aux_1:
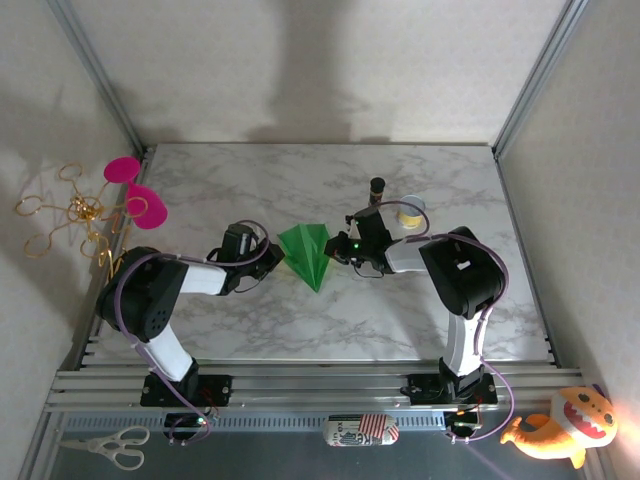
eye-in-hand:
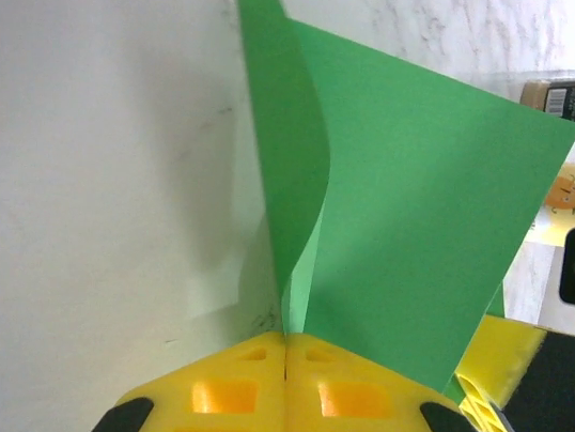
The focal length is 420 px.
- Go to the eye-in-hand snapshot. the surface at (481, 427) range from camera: 17.9 centimetres.
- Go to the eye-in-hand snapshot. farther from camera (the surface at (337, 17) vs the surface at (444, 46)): The surface at (444, 46).
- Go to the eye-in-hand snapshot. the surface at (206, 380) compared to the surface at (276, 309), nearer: The surface at (206, 380).
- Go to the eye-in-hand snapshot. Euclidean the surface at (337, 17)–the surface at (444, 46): 8.4 centimetres.
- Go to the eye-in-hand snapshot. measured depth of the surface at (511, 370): 15.5 centimetres.
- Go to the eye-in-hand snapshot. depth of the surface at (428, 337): 11.5 centimetres.
